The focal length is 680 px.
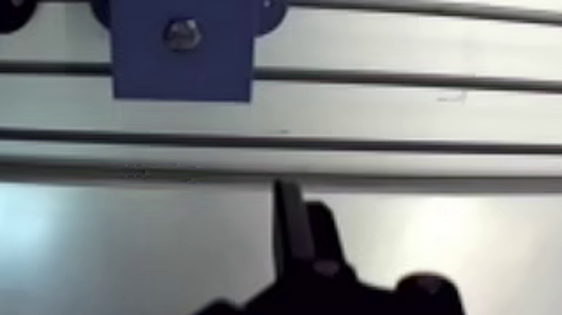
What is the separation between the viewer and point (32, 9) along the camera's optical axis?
38.8 centimetres

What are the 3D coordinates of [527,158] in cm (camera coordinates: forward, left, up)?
(47.9, -18.3, -0.2)

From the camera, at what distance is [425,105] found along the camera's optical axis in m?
0.45

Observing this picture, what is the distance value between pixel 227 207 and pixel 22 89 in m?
0.16

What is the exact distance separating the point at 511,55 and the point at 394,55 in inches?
3.25

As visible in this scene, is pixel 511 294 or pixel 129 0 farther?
pixel 511 294

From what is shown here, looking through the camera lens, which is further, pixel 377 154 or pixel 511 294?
pixel 511 294

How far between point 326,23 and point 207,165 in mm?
127

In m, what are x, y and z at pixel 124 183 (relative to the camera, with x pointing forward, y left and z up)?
(0.454, 0.106, -0.018)

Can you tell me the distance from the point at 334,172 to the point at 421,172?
6.3 centimetres

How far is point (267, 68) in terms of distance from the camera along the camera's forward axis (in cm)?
42.9

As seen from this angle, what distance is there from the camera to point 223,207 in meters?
0.47

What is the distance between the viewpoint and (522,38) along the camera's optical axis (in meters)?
0.43

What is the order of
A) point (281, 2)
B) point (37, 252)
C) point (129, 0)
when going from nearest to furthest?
point (129, 0), point (281, 2), point (37, 252)

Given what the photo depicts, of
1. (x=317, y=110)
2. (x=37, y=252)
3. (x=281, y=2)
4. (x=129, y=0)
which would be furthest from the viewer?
(x=37, y=252)

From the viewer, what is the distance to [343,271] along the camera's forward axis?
4.98 inches

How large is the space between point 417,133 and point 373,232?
0.08 metres

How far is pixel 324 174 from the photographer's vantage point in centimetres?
47.2

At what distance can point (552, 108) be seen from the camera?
1.503 ft

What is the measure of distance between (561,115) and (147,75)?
296 millimetres

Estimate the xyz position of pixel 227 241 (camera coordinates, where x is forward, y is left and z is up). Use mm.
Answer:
(483, 38, -60)

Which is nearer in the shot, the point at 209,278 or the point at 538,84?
the point at 538,84

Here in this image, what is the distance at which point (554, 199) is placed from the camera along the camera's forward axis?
1.592 feet
